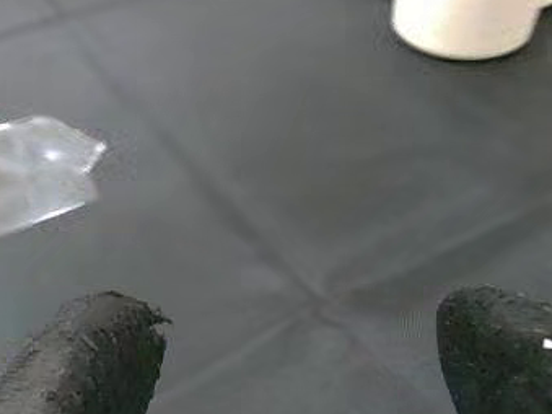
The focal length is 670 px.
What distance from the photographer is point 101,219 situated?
200 mm

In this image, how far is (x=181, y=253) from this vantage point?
190 millimetres

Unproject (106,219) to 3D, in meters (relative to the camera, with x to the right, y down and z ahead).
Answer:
(-0.051, 0.004, 0.200)

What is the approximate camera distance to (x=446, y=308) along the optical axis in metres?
0.102

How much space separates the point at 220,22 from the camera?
28.6cm

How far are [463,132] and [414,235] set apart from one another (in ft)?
0.172

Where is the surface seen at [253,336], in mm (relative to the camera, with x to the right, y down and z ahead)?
(-6, 34, 171)

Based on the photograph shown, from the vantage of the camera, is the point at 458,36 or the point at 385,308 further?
the point at 458,36

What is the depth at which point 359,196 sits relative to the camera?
0.207 metres

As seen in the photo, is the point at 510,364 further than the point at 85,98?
No

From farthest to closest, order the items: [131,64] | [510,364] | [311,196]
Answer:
1. [131,64]
2. [311,196]
3. [510,364]

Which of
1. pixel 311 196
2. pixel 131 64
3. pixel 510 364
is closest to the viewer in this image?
pixel 510 364

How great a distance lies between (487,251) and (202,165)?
9.2cm

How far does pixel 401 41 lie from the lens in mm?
271

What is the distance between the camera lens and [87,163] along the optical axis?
218 millimetres

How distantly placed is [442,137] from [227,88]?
7.9 cm

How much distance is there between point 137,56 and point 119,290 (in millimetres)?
120

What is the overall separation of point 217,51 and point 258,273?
11.7 centimetres

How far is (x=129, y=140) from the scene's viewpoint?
0.227 m

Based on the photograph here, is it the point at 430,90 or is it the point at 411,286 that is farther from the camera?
the point at 430,90

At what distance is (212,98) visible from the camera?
244mm

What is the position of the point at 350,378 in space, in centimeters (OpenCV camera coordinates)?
(1.8, 4.2, 16.1)

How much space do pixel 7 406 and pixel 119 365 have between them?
0.061 ft
